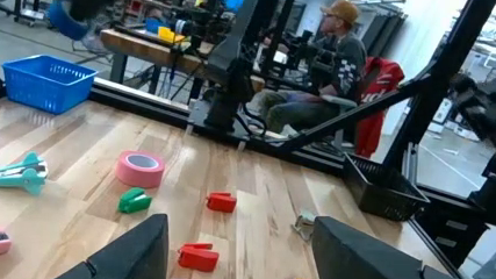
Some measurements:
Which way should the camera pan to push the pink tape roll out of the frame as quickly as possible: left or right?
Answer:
right
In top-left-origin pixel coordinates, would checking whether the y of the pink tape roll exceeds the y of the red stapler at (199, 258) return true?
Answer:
no
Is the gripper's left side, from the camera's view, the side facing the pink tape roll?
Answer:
yes
